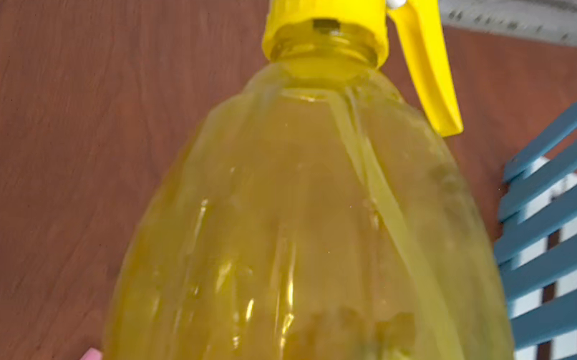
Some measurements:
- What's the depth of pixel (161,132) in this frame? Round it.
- ~35 cm
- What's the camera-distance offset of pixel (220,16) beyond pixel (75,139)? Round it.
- ~8 cm
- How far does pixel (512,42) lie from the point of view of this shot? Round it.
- ~49 cm
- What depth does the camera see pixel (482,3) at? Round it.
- ~51 cm
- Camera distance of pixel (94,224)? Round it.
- ~31 cm
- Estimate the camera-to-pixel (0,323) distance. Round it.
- ~27 cm
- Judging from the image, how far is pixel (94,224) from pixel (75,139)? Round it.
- ~6 cm
